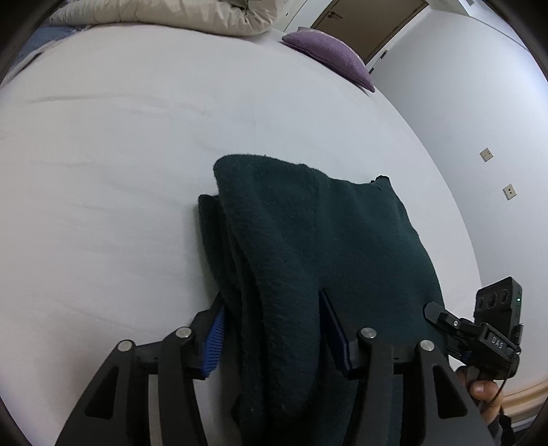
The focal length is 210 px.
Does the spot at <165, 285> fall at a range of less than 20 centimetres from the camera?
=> Yes.
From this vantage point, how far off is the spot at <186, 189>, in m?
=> 0.149 metres.
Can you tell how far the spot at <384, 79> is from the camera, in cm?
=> 204.2 centimetres.
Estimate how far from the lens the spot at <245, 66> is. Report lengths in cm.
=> 30.4 centimetres.
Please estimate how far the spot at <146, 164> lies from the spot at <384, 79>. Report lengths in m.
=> 3.229 metres.
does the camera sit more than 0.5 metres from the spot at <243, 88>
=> No.
